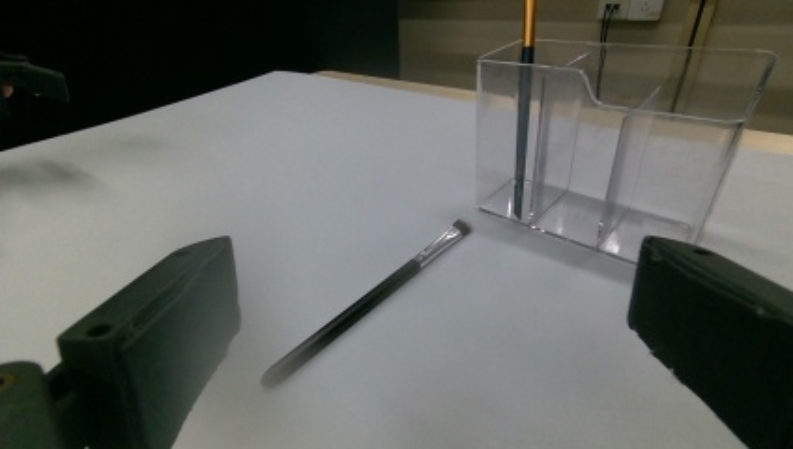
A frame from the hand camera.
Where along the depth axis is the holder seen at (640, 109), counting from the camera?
around 18.4 centimetres
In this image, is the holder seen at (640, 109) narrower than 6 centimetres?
no
